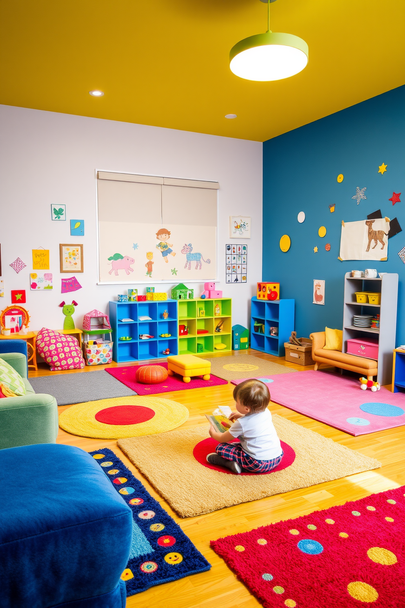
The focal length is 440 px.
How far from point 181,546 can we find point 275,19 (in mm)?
3580

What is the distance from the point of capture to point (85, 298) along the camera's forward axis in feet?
18.8

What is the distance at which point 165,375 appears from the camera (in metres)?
4.61

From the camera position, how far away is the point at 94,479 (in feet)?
5.38

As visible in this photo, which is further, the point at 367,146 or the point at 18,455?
the point at 367,146

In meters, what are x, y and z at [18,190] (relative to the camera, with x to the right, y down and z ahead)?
(-2.19, -1.35, 5.25)

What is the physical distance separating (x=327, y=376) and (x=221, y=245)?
259cm

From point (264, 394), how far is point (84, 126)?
4484 millimetres

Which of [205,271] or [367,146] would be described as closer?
[367,146]

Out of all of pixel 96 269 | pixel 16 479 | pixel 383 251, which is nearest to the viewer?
pixel 16 479

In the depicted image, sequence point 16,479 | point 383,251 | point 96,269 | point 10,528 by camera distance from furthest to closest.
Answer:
point 96,269, point 383,251, point 16,479, point 10,528

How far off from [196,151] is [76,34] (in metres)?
2.91

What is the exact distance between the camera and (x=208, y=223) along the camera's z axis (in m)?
6.44

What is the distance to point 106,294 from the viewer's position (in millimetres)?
5844

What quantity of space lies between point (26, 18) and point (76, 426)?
3102 millimetres

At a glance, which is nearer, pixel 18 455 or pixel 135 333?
pixel 18 455

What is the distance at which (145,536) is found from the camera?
2.04 metres

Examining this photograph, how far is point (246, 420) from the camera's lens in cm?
256

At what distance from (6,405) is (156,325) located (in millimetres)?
3670

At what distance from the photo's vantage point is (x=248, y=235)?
6809 millimetres

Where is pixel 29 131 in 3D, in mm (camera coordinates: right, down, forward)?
(-2057, -2048, 5258)

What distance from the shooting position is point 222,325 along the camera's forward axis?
659cm

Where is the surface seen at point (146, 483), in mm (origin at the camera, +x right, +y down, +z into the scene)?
(-328, 1045, 2580)
